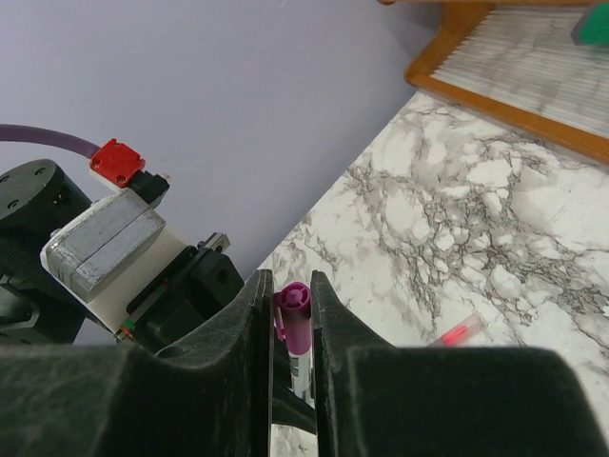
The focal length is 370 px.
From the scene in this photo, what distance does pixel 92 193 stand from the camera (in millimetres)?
624

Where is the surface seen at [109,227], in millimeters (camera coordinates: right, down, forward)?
(-79, -2, 148)

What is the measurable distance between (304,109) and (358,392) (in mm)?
667

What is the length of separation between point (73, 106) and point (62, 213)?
17.49 inches

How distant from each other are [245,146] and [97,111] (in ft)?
0.769

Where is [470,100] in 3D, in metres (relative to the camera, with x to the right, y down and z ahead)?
(0.223, -0.178, 0.505)

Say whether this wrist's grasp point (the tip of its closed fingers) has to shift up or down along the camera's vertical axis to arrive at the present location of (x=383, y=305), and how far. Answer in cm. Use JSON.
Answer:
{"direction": "down", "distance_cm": 7.0}

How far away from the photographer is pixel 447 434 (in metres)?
0.029

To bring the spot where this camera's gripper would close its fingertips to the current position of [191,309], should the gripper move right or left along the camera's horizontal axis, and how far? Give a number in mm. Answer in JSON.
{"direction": "left", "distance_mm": 52}

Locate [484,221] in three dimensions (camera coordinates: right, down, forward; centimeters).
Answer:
(19.5, -1.1, 40.9)

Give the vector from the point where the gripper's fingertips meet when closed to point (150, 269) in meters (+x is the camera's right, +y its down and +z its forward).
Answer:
(-0.075, 0.001, 0.043)

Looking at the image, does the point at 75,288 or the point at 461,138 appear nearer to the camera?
the point at 75,288

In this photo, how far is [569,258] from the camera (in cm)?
32.5

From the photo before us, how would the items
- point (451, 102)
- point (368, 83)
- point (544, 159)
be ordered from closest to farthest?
point (544, 159) → point (451, 102) → point (368, 83)

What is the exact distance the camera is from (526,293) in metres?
0.336

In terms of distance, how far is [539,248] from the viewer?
350 millimetres

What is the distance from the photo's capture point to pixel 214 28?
563 millimetres

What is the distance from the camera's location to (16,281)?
0.227 m

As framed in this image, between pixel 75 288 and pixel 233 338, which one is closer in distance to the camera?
pixel 233 338

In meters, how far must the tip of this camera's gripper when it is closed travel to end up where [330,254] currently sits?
0.435

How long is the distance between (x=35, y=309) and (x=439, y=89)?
569mm

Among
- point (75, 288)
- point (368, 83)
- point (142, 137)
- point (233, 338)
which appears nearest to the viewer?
point (233, 338)

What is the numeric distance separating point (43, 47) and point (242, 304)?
60.3 centimetres

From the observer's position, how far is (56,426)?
1.17 inches

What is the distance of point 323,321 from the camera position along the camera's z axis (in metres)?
0.092

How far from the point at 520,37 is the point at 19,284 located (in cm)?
64.5

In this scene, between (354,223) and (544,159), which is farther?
(354,223)
